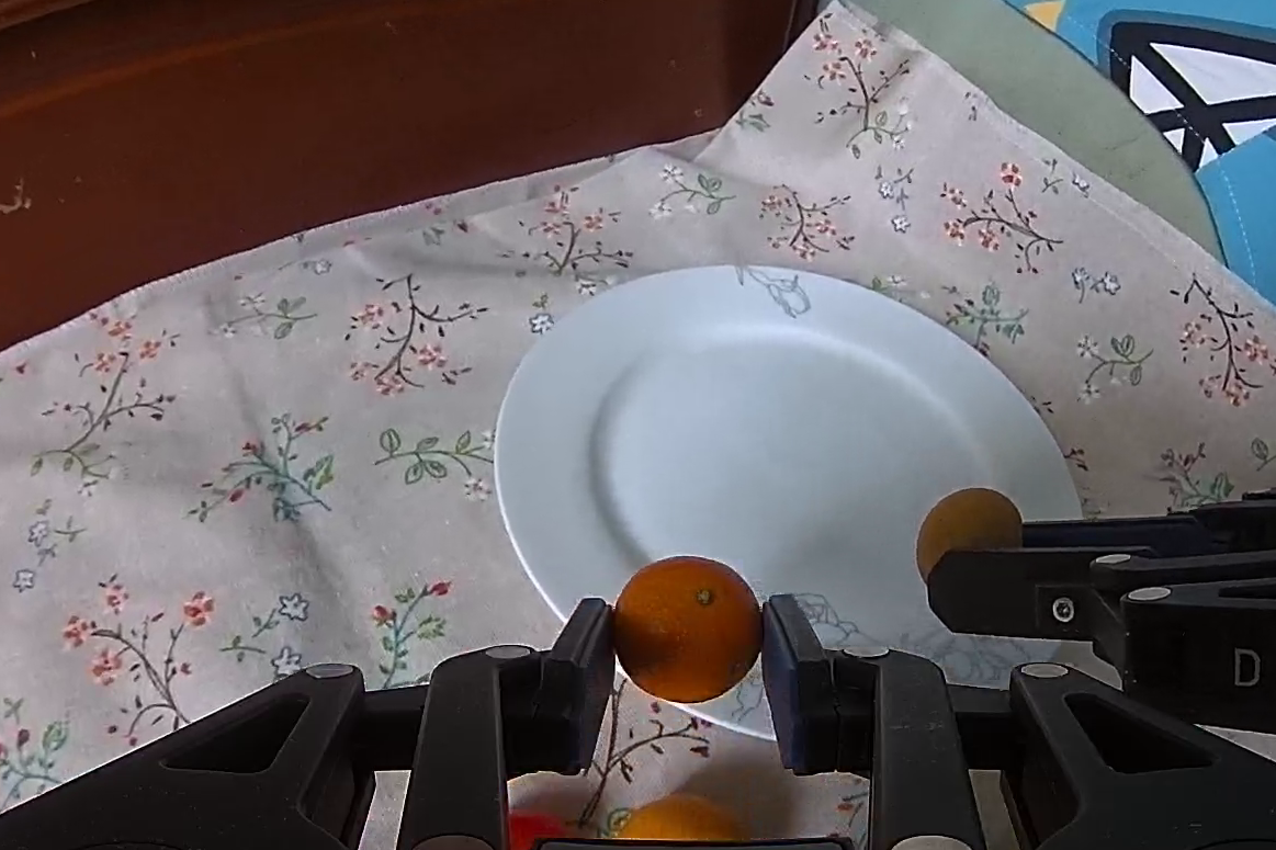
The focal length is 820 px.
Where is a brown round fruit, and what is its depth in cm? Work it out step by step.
Position in the image: (689, 630)
Endpoints: (687, 557), (687, 702)
Apparent size = 702 - 557 = 145 px
True size ≈ 2.7 cm
Depth = focal length · true size / apparent size = 820 · 2.7 / 145 = 15.3 cm
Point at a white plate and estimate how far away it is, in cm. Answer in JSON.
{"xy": [768, 421], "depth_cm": 29.2}
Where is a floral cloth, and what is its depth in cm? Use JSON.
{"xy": [232, 476], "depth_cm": 23.7}
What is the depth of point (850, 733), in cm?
10.2
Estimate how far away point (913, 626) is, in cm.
23.8
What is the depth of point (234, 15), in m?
0.229
